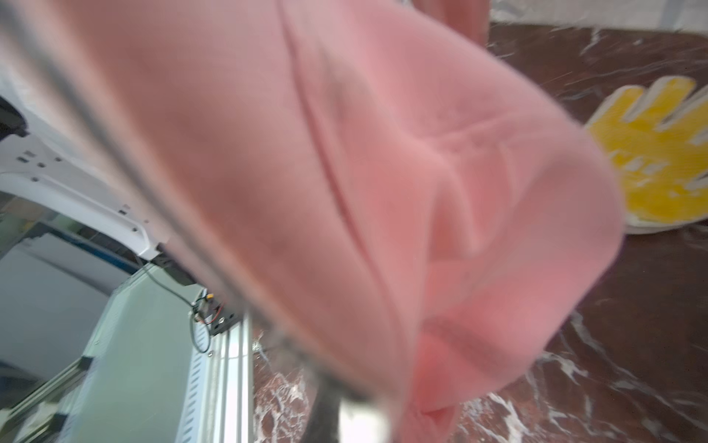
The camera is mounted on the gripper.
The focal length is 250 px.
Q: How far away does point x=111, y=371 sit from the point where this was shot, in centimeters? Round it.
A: About 57 centimeters from the camera.
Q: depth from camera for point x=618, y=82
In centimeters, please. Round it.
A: Approximately 32 centimeters.
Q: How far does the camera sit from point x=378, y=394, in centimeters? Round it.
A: It's 9 centimeters away.
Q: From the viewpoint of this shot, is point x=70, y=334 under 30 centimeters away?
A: No
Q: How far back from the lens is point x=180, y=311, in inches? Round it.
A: Around 22 inches.
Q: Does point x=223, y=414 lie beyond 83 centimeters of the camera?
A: No
